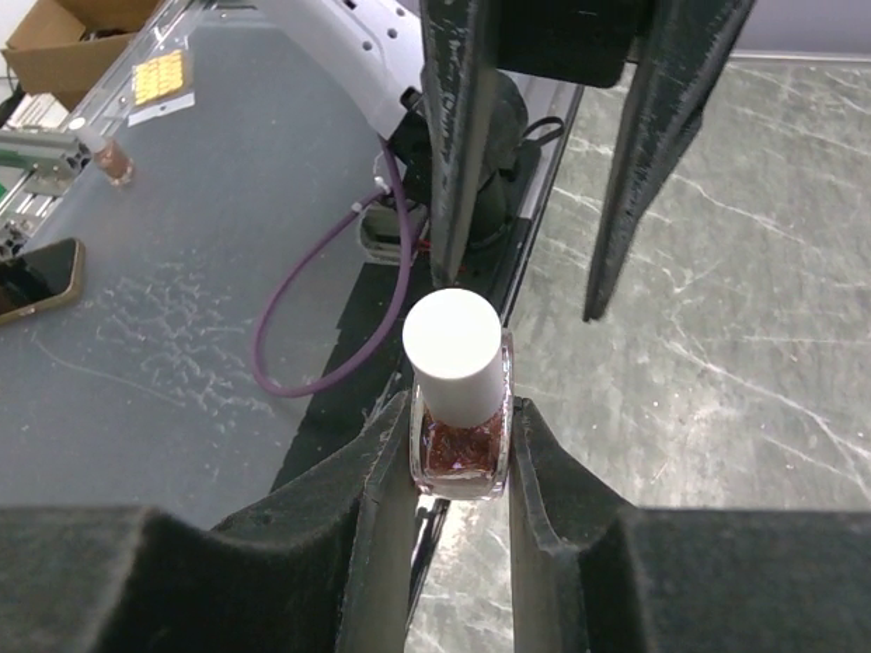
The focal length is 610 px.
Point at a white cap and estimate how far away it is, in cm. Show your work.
Pixel: (450, 325)
Edge pixels: (409, 360), (499, 355)
Size in pixels = √((499 − 409)² + (360 − 355)²) = 90 px
Actual size ≈ 1.4 cm
Depth = focal length × actual size ÷ size in pixels = 610 × 1.4 ÷ 90 = 9.5 cm
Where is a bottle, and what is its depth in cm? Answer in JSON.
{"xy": [112, 160], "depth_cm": 61.0}
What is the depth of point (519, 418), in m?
0.125
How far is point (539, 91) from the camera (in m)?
0.589
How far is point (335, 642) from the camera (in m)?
0.068
